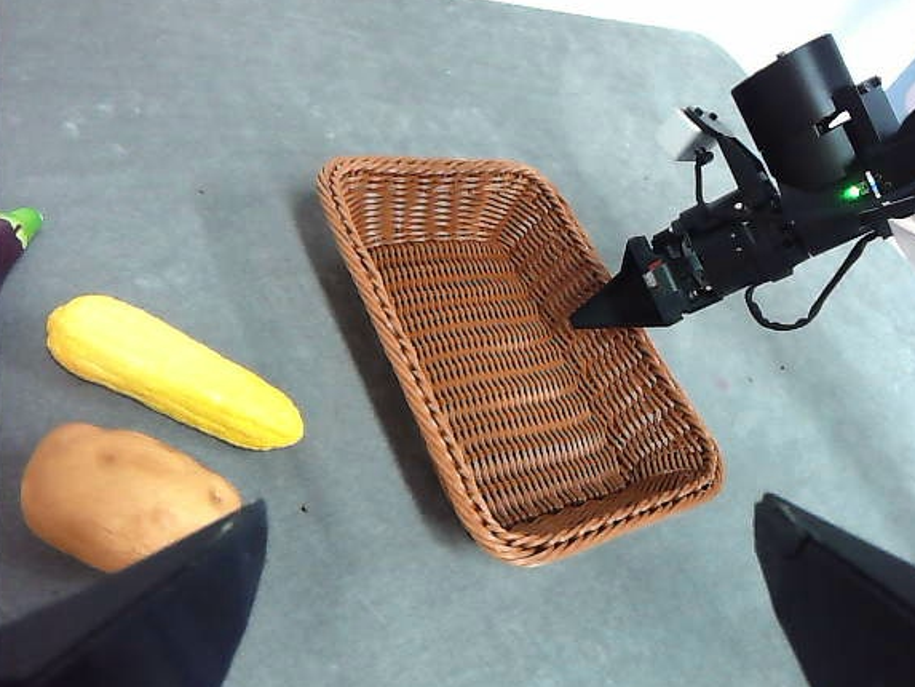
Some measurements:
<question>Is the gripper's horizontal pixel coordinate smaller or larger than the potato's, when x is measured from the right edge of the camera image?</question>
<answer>smaller</answer>
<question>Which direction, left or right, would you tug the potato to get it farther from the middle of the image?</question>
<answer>left</answer>
